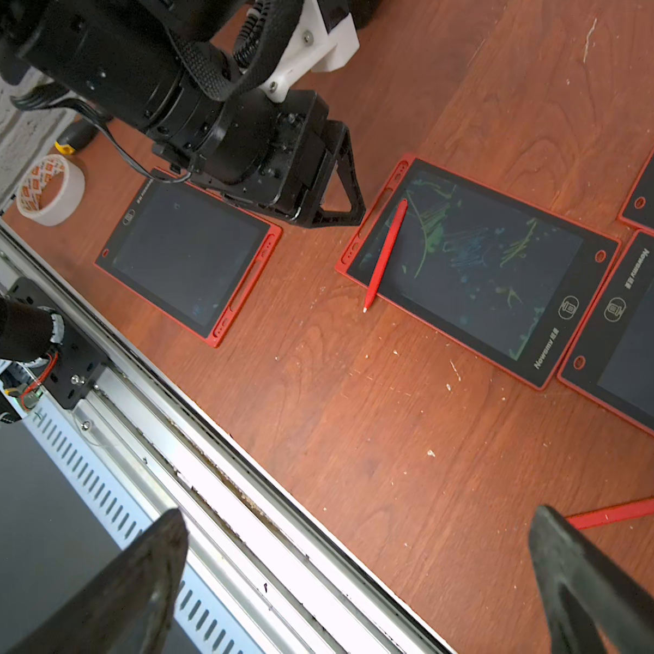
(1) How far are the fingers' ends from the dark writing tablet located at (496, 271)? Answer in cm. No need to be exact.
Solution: 28 cm
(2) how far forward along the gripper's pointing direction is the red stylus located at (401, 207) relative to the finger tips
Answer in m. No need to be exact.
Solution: 0.32 m
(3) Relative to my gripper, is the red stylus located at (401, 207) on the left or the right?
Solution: right
